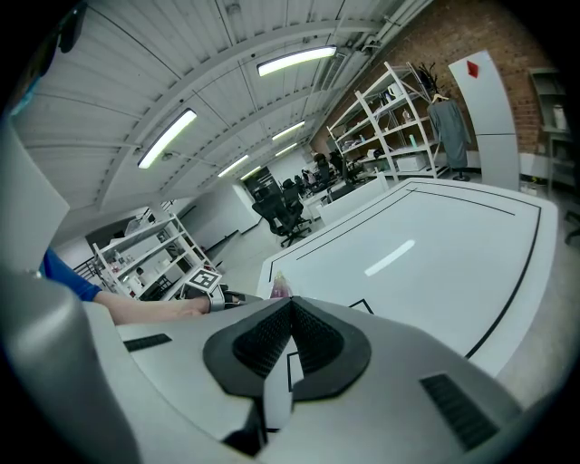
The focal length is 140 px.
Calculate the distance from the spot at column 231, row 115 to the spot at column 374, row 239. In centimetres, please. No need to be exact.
They're about 356 centimetres apart.
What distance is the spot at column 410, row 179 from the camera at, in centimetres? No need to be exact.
Close to 49 centimetres.
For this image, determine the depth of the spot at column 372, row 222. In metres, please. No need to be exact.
About 0.41 metres from the camera.
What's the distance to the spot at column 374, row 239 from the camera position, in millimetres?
About 340 millimetres.
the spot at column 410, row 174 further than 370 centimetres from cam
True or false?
False.
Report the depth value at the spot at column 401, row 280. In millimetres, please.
That's 204 millimetres.
